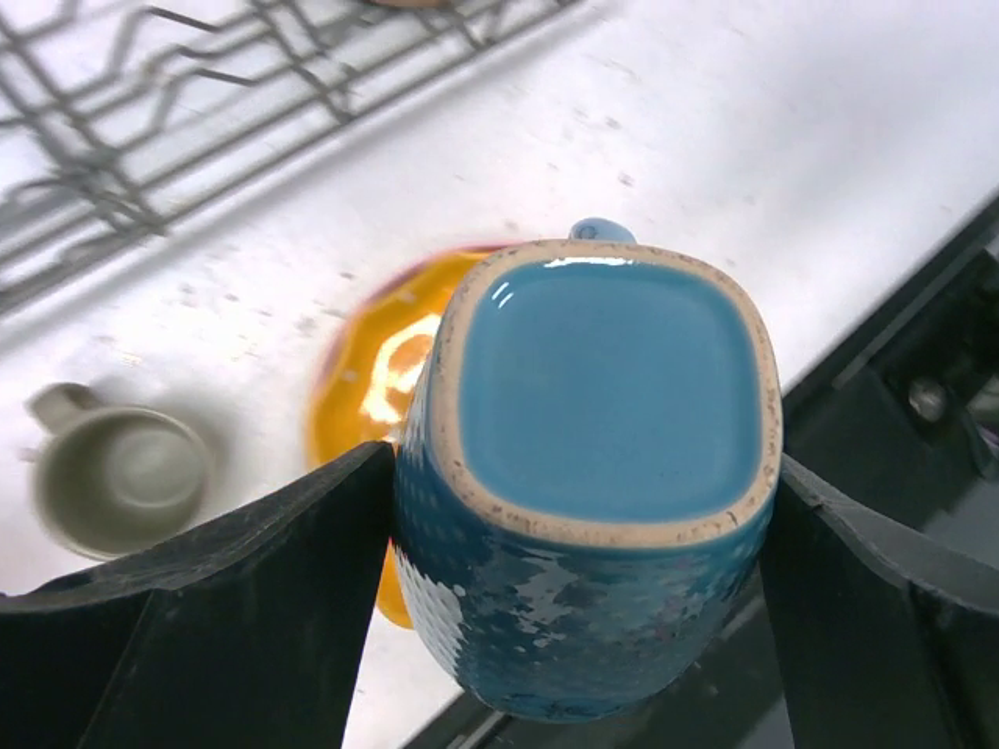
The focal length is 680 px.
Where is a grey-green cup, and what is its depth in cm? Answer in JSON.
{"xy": [120, 482], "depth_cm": 31.4}
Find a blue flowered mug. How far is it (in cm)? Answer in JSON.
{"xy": [589, 453], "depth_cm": 9.3}
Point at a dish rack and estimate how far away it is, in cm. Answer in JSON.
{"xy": [125, 108], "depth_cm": 31.5}
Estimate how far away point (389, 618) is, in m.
0.348
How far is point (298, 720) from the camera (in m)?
0.100
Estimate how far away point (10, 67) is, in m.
0.298
